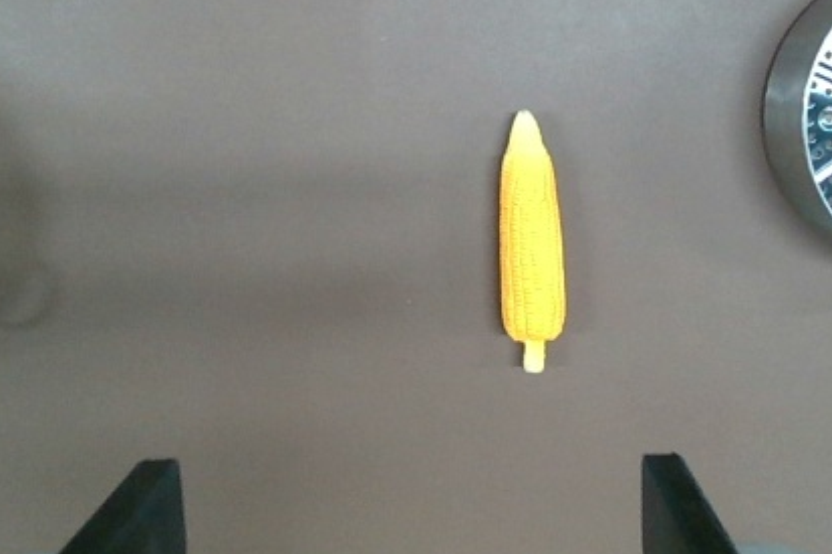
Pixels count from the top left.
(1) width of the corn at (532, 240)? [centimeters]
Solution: 5 cm
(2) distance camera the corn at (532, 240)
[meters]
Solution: 0.61 m
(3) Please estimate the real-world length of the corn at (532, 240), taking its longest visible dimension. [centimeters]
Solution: 21 cm
